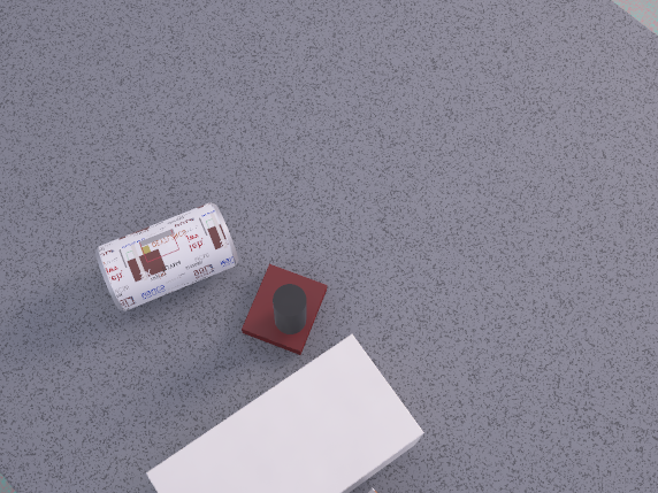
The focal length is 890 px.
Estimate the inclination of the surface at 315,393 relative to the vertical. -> 90 deg
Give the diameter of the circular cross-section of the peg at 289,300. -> 3.0 centimeters
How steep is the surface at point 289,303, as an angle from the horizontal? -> 0 deg
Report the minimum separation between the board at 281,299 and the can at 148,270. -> 2.9 centimeters
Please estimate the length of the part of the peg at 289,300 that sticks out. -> 6.1 centimeters
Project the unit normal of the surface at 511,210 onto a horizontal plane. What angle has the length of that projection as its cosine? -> 90 deg
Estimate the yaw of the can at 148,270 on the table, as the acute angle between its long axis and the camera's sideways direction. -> 24 deg
